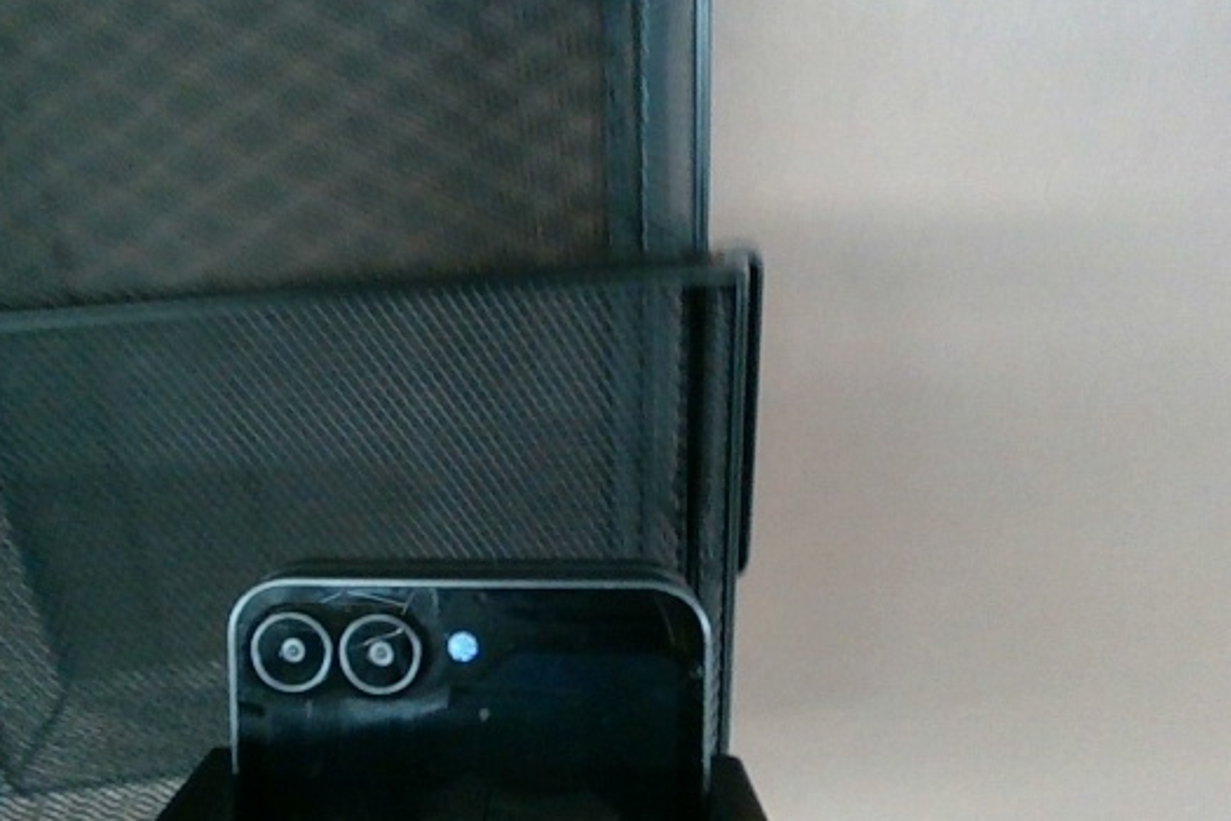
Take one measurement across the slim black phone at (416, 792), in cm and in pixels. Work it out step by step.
True size ≈ 7.2 cm
Endpoints: (237, 792), (704, 792)
Apparent size = 704 − 237 = 467 px
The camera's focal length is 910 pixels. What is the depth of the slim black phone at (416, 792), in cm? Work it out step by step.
Distance from the camera = focal length × true size ÷ apparent size = 910 × 7.2 ÷ 467 = 14.0 cm
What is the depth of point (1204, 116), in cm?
35.1
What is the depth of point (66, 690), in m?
0.369
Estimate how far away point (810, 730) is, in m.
0.443
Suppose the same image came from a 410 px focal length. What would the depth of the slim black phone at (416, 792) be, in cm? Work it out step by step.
Distance from the camera = focal length × true size ÷ apparent size = 410 × 7.2 ÷ 467 = 6.3 cm
